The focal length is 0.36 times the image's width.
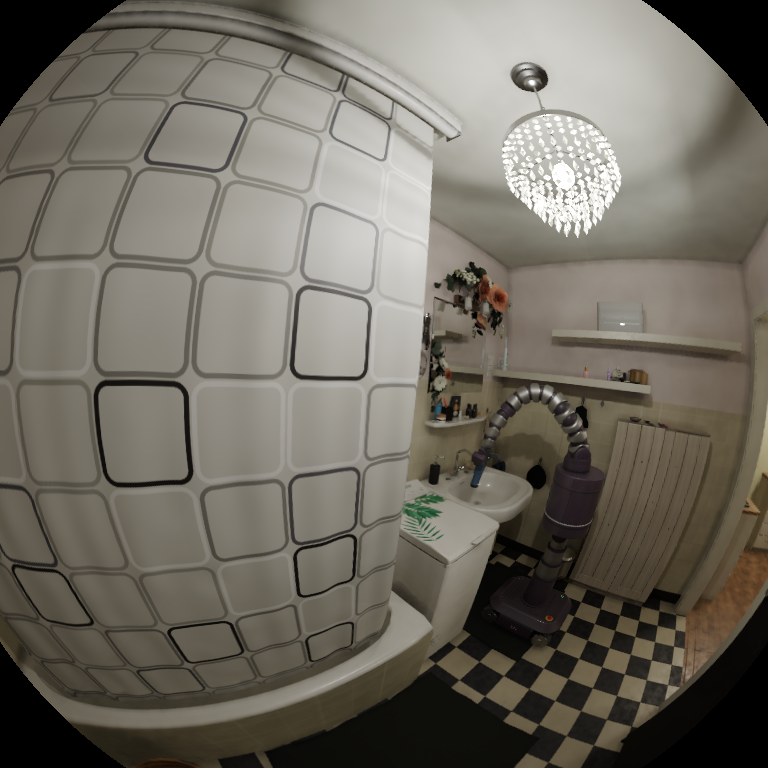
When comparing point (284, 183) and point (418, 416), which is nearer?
point (284, 183)

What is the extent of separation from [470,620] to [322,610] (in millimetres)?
1310

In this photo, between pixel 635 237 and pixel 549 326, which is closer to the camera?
pixel 635 237

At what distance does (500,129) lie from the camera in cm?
67.7

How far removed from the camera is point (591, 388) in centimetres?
165.7

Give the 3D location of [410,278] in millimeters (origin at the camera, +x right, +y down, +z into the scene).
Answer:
(69, -275, 691)

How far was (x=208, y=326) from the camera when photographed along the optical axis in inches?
16.22

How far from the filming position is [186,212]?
34.4cm

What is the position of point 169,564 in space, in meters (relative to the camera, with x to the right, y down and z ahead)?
(-0.442, 0.372, 0.366)

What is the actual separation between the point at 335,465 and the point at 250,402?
246mm

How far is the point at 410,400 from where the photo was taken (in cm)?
73.7

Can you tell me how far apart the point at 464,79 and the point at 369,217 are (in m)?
0.64

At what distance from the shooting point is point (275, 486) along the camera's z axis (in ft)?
1.71

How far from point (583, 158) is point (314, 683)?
5.059ft

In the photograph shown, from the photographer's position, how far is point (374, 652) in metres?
0.67

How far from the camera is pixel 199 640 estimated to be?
1.249ft

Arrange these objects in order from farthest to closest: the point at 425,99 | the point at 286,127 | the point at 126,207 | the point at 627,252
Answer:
the point at 627,252 → the point at 425,99 → the point at 286,127 → the point at 126,207

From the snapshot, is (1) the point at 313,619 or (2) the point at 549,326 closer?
(1) the point at 313,619

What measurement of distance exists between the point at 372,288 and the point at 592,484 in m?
1.30

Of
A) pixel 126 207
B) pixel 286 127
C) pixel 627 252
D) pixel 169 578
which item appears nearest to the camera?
pixel 126 207

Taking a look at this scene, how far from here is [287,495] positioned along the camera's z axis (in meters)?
0.54

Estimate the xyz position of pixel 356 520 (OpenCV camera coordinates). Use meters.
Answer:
(-0.071, 0.354, 0.662)

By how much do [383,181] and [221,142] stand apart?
41.9 cm
